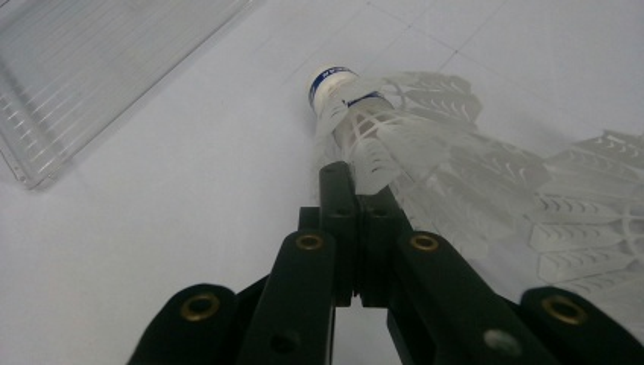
How far away from the viewer does the spot at (119, 108) sit? Answer: around 196 millimetres
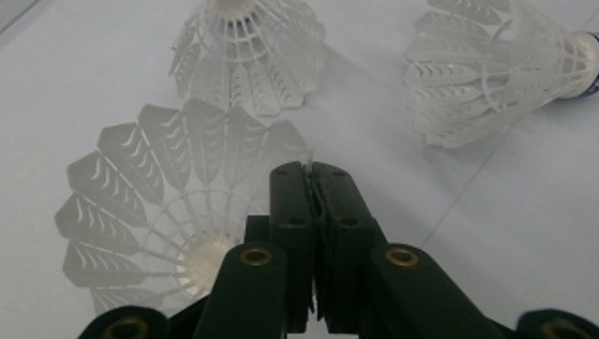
How far away from the viewer does the spot at (83, 90) sit? Answer: around 195 millimetres
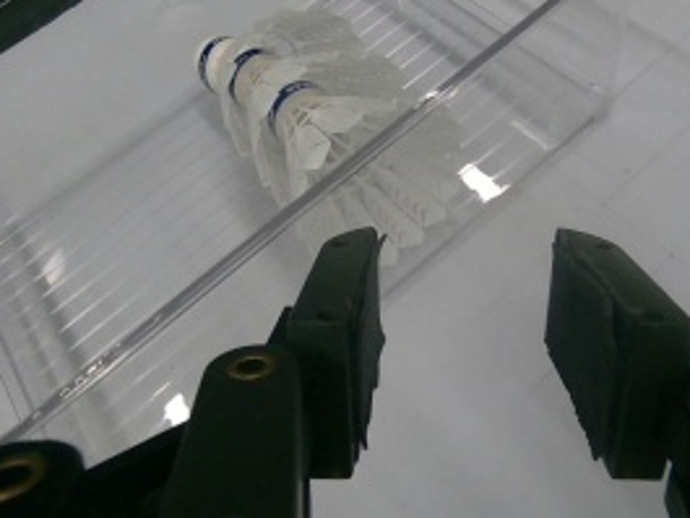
How far away from the viewer does the spot at (644, 225) sit? Answer: around 188 millimetres
